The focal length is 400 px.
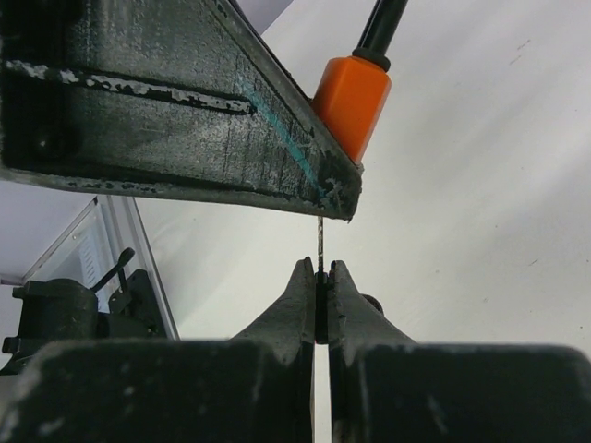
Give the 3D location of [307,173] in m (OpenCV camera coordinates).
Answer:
(0.003, -0.012, 0.103)

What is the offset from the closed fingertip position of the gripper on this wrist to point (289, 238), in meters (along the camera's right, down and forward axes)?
(-0.016, 0.001, 0.270)

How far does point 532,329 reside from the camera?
264 millimetres

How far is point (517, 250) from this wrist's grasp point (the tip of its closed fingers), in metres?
0.209

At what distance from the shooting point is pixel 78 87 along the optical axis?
9.5cm

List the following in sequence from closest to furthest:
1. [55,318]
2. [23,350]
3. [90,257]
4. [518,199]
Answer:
1. [518,199]
2. [23,350]
3. [55,318]
4. [90,257]

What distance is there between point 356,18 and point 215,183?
45.1 cm

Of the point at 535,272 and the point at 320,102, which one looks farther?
the point at 535,272

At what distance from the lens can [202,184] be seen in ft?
0.336

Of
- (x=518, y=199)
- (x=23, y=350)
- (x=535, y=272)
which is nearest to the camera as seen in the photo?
(x=535, y=272)

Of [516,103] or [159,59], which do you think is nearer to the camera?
[159,59]

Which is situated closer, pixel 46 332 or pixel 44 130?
pixel 44 130

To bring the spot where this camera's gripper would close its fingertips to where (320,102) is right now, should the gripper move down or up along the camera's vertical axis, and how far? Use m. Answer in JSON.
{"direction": "up", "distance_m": 0.049}

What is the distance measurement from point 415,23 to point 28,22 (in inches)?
16.56

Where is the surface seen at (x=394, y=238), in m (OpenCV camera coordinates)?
(0.089, 0.015, 0.350)

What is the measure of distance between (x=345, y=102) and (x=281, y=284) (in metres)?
0.316

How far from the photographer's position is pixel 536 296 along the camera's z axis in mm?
269

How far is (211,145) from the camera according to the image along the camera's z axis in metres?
0.101

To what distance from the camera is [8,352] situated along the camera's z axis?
0.346 m

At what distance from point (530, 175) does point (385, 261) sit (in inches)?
5.35

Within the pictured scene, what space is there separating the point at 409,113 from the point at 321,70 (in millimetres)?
145

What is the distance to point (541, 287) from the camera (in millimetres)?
269

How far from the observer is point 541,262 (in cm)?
27.4

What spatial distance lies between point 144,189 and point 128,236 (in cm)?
53.1

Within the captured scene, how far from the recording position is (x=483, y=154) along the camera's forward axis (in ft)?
1.076

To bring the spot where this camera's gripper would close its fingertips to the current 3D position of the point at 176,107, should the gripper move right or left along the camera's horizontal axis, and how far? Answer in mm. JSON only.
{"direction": "left", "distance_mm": 39}

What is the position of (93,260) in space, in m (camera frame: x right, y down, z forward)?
(-0.300, 0.059, 0.621)
